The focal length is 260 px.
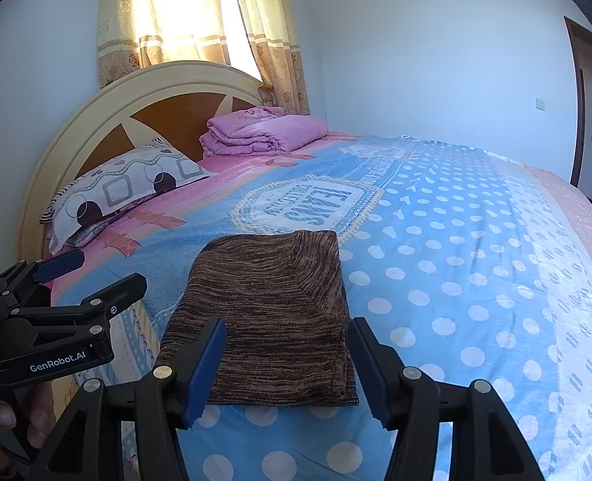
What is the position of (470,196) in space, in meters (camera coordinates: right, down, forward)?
(0.460, -0.122, 0.556)

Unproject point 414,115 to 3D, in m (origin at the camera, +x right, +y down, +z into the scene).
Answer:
(1.032, -1.096, 1.856)

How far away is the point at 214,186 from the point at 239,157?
0.394 metres

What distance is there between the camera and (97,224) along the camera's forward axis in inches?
22.00

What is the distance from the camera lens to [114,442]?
43 mm

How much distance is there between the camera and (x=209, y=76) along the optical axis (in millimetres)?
1090

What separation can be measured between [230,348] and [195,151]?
117.5 centimetres

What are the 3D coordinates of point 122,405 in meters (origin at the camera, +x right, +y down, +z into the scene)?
(-0.053, 0.050, 0.053)

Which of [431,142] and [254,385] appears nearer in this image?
[254,385]

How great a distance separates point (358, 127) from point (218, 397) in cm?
243.0

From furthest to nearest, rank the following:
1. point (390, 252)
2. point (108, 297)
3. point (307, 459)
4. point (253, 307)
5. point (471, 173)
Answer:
point (471, 173)
point (390, 252)
point (253, 307)
point (307, 459)
point (108, 297)

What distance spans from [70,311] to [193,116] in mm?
1269

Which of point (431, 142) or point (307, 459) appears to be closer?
point (307, 459)

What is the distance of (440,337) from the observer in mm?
246

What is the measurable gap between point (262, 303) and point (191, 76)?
124.0cm

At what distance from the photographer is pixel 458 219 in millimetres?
466

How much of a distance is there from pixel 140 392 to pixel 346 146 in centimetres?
113.8

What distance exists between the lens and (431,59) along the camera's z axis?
4.970 ft

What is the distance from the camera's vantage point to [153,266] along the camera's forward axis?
0.400m

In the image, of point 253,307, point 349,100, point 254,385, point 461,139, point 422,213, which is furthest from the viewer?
point 349,100

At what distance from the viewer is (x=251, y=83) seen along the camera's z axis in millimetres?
1338

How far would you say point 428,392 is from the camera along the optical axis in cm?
6.1

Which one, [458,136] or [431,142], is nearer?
[431,142]
